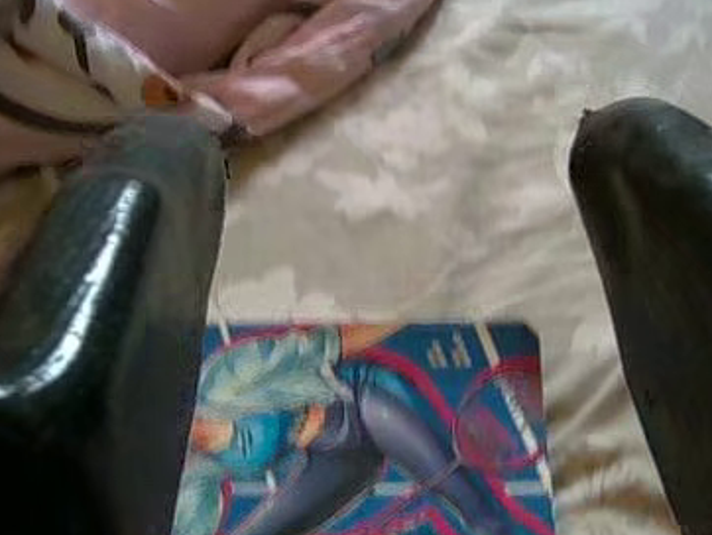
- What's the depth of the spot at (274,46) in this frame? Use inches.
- 18.0 inches
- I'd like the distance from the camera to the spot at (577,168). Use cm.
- 9.6 centimeters
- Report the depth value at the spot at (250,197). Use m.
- 0.427 meters
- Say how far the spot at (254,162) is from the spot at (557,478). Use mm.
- 233 millimeters
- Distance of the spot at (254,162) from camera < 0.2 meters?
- No
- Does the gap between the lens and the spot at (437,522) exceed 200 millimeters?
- Yes
